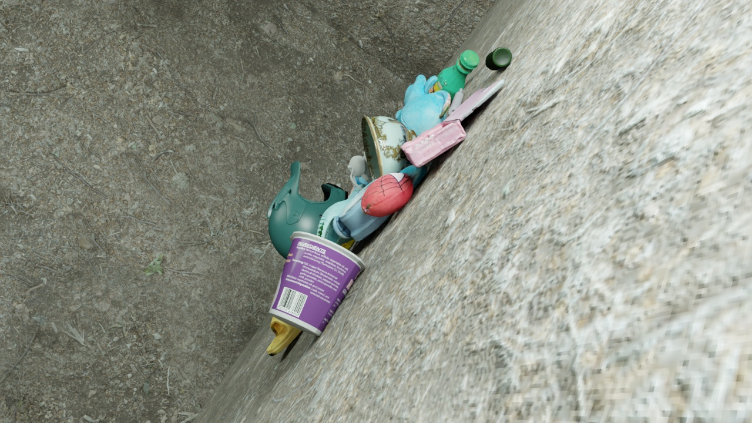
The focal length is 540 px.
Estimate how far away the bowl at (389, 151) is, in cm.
106.3
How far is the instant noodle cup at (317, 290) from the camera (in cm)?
80.4
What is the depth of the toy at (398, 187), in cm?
88.3
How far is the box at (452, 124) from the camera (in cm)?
87.5
